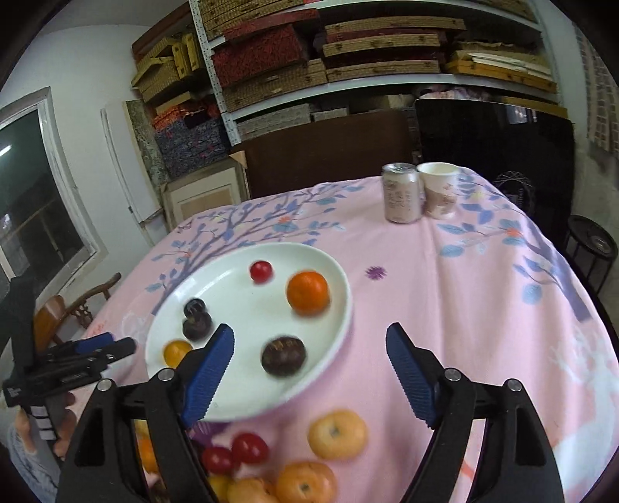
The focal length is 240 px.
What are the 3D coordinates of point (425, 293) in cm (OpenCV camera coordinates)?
(12.9, 3.3, 24.5)

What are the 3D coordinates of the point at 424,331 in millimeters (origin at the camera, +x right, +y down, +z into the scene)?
(111, 66, 208)

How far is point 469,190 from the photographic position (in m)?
0.392

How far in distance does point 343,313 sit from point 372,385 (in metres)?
0.071

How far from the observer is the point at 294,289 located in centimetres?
24.4

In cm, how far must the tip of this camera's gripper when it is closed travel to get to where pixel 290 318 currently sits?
13.5

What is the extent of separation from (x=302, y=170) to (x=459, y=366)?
1098 mm

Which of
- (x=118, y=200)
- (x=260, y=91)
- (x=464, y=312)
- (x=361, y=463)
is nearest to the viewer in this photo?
(x=361, y=463)

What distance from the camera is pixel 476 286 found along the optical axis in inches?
8.67

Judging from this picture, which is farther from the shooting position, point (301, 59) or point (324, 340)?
point (301, 59)

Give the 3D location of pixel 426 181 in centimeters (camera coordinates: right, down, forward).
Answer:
(18.2, -13.1, 33.0)

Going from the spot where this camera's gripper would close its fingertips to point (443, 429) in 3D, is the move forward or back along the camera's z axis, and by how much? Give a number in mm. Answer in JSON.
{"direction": "back", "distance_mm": 83}

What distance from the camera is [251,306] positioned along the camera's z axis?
29.3 cm

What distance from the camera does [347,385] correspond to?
188 mm

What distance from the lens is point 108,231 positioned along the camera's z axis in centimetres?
98.2

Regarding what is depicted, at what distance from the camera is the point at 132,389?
63 mm

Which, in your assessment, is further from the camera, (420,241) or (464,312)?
(420,241)

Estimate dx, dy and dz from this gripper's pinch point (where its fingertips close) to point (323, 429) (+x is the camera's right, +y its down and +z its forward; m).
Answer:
(0.008, 0.078, 0.007)

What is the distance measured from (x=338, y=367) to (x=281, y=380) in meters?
0.054

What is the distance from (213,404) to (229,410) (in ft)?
0.092

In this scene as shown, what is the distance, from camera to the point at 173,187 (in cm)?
126.8

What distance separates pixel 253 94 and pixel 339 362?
1.204 meters

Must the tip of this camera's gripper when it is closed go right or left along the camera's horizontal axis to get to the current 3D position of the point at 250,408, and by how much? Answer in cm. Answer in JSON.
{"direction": "left", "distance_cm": 4.8}

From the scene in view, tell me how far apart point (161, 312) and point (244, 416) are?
0.209 meters

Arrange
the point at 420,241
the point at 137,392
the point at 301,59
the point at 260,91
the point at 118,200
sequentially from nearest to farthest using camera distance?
the point at 137,392 → the point at 420,241 → the point at 301,59 → the point at 260,91 → the point at 118,200

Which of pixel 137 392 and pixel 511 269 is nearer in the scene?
pixel 137 392

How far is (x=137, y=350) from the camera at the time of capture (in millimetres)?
274
